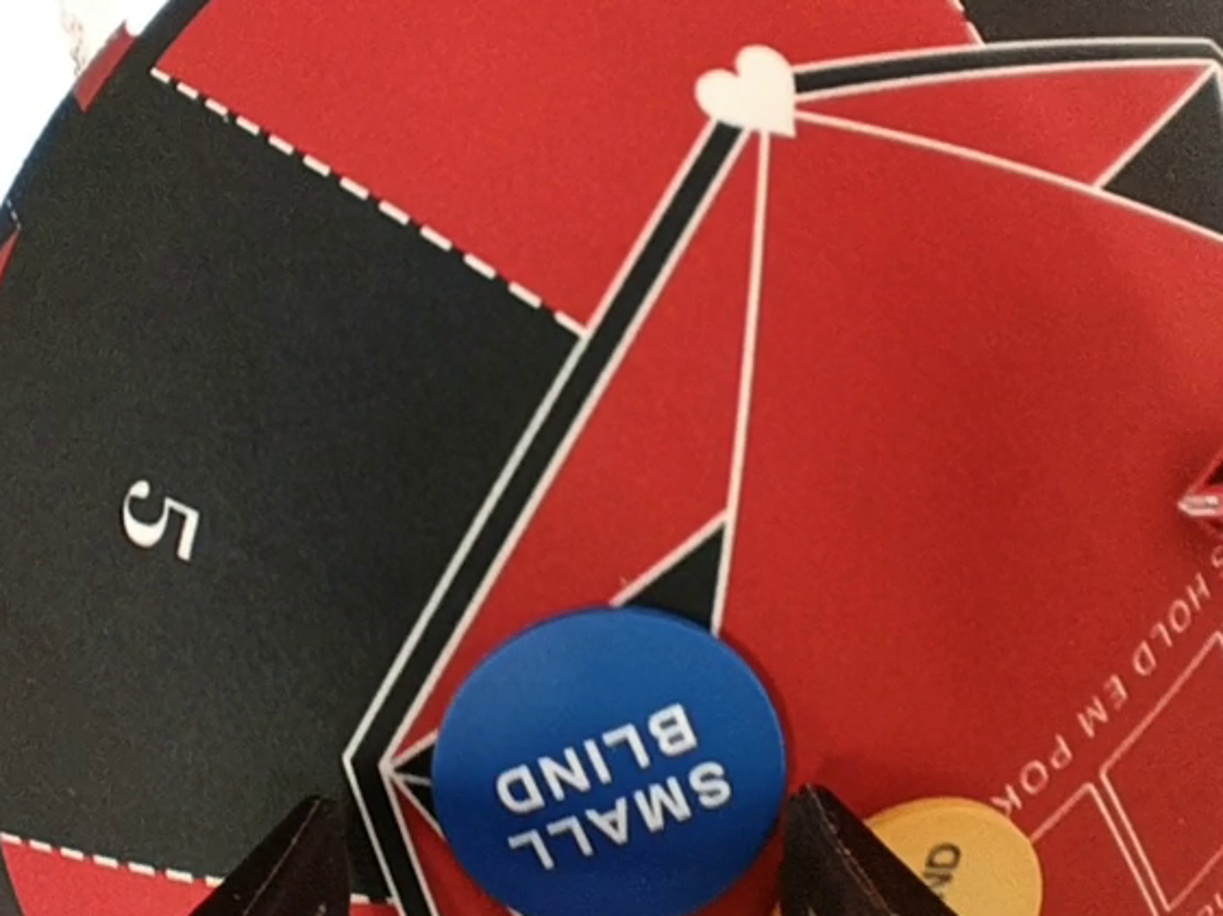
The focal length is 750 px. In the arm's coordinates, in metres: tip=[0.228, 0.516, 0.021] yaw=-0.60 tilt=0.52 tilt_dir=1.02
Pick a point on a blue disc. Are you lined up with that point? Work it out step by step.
Blue disc: pixel (608, 764)
Where the gripper would land: (567, 835)
Error right in the picture: about 0.005 m
Error up in the picture: about 0.011 m
Picture right, in the arm's axes = (cos(yaw), sin(yaw)) = (cos(-0.60), sin(-0.60)) = (0.825, -0.565)
Picture up, in the arm's axes = (-sin(yaw), cos(yaw)) = (0.565, 0.825)
Move = error right * picture right + error up * picture up = 0.005 * (0.825, -0.565) + 0.011 * (0.565, 0.825) = (0.010, 0.006) m
New position = tip + move = (0.228, 0.516) + (0.010, 0.006) = (0.238, 0.522) m
Distance to move = sqrt(0.010^2 + 0.006^2) = 0.012 m
Lined up (within 0.02 m)? 0.012 < 0.02, so yes
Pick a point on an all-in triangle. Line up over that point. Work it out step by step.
All-in triangle: pixel (1182, 172)
Where the gripper would land: (567, 835)
Error right in the picture: about 0.116 m
Error up in the picture: about 0.103 m
Picture right, in the arm's axes = (cos(yaw), sin(yaw)) = (cos(-0.60), sin(-0.60)) = (0.825, -0.565)
Picture up, in the arm's axes = (-sin(yaw), cos(yaw)) = (0.565, 0.825)
Move = error right * picture right + error up * picture up = 0.116 * (0.825, -0.565) + 0.103 * (0.565, 0.825) = (0.154, 0.019) m
New position = tip + move = (0.228, 0.516) + (0.154, 0.019) = (0.382, 0.535) m
Distance to move = sqrt(0.154^2 + 0.019^2) = 0.155 m
Lined up already (within 0.02 m)? 0.155 >= 0.02, so no
